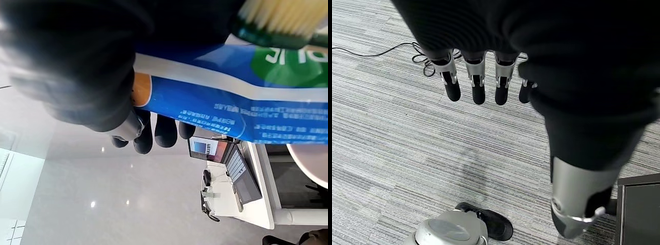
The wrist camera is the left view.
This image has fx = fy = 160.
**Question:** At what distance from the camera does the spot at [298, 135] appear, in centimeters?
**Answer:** 8.6 centimeters

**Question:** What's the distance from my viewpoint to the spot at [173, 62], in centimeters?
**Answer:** 7.9 centimeters

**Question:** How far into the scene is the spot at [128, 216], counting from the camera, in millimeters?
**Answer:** 1288 millimeters

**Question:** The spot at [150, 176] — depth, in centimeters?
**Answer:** 135.7 centimeters

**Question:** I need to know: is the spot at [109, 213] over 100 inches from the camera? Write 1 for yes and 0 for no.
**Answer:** 0

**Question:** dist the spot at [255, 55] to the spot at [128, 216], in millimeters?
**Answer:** 1438 millimeters

